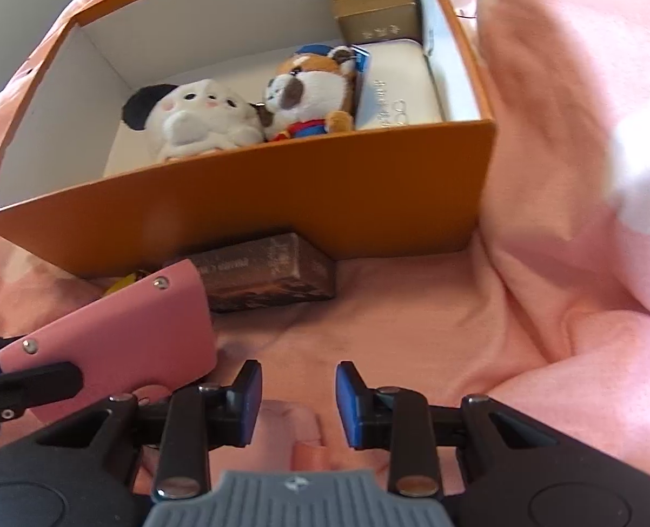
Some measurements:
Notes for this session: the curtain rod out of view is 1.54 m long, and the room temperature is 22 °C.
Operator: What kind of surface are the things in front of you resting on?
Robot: Rumpled pink fabric
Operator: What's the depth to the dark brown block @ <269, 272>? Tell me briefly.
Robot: Maybe 7.9 in.
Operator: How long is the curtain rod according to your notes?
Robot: The curtain rod is 1.54 m long.
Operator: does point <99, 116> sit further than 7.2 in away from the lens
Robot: Yes
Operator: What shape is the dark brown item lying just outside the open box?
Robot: It is a flat rectangular block.
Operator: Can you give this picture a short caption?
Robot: Plush toys in an open orange box
